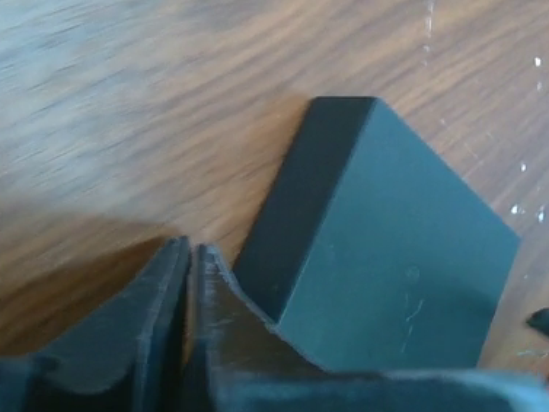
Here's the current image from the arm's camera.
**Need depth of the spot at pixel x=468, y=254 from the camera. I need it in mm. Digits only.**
198

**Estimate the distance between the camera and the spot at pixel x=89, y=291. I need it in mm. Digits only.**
139

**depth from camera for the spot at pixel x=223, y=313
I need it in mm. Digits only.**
95

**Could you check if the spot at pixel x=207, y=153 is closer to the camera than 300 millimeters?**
Yes.

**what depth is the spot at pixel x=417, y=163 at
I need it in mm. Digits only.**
173

